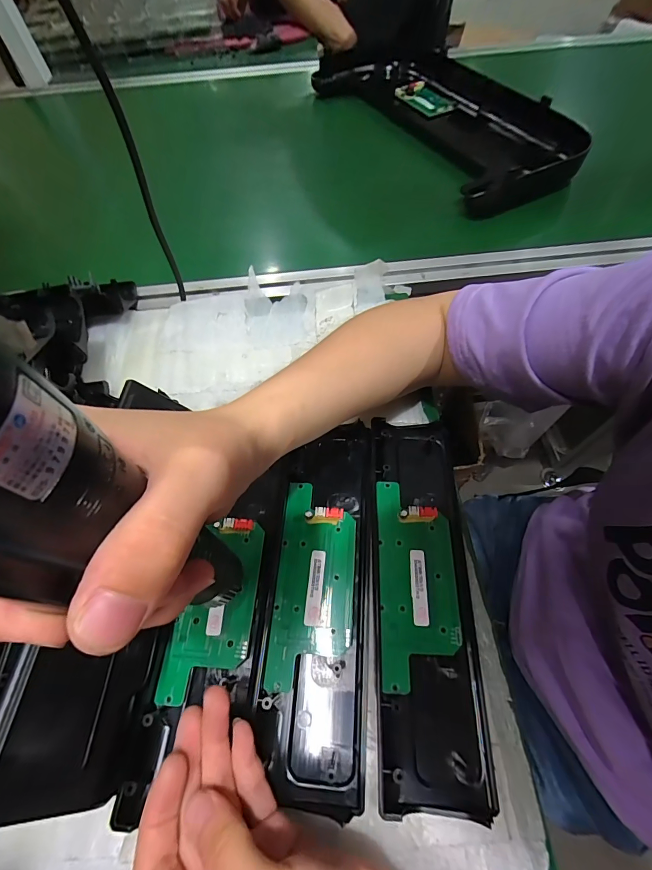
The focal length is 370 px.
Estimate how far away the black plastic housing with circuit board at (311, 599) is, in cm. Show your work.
Edge pixels: (316, 441), (311, 813)
Physical size ≈ 26.4 cm
Apparent size = √((316 - 311)² + (813 - 441)²) = 372 px
Depth = focal length × physical size / apparent size = 370 × 26.4 / 372 = 26.3 cm
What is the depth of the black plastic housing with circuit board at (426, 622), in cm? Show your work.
Edge pixels: (426, 426), (439, 814)
Physical size ≈ 27.6 cm
Apparent size = √((439 - 426)² + (814 - 426)²) = 388 px
Depth = focal length × physical size / apparent size = 370 × 27.6 / 388 = 26.3 cm
